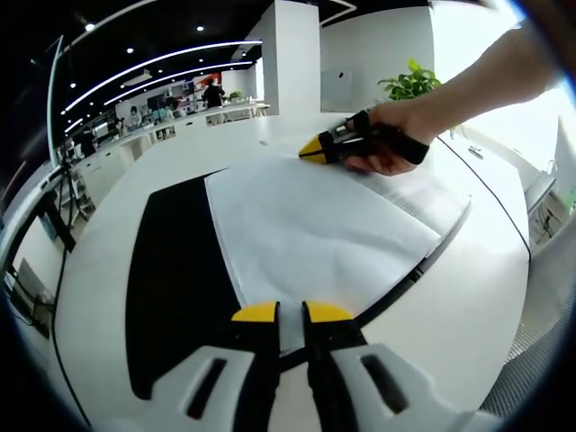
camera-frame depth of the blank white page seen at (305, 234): 17.6 cm
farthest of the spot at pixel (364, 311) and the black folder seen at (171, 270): the black folder seen at (171, 270)
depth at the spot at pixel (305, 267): 14.6 cm
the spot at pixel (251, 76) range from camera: 535.6 cm
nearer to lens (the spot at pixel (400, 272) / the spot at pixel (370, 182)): the spot at pixel (400, 272)
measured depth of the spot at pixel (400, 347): 8.8 cm
